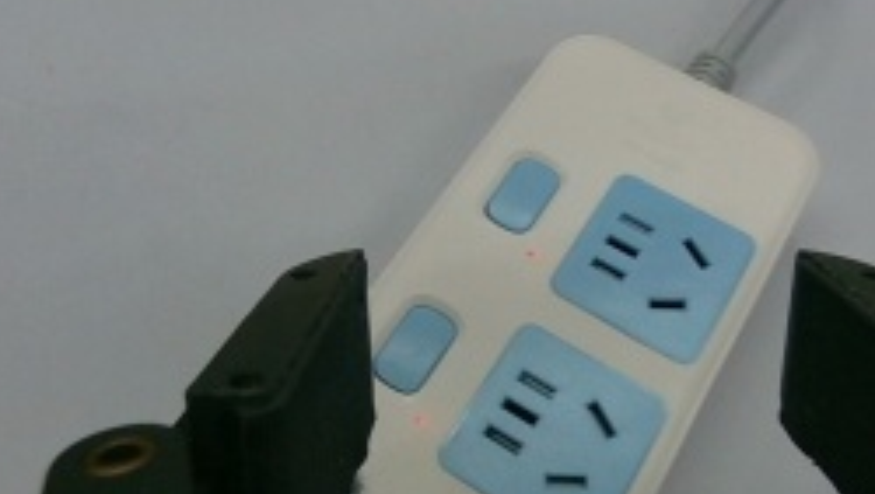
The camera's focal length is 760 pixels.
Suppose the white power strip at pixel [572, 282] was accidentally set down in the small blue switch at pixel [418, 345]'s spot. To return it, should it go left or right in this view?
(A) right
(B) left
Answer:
(A) right
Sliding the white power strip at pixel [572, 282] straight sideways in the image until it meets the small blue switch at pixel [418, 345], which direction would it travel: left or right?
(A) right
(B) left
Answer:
(B) left
